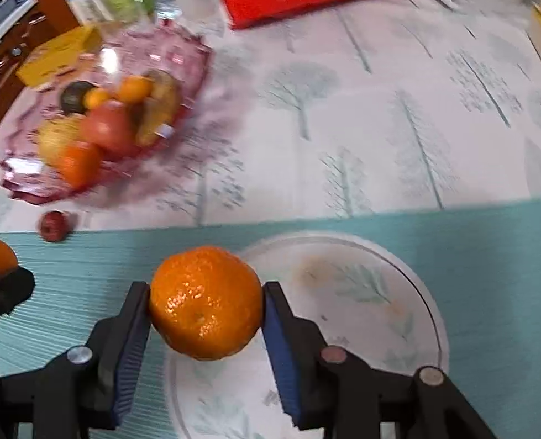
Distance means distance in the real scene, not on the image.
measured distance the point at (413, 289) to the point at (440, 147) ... 13.8 centimeters
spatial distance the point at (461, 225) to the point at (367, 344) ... 12.2 centimeters
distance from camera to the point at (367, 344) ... 21.8 centimeters
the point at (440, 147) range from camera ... 28.5 centimeters
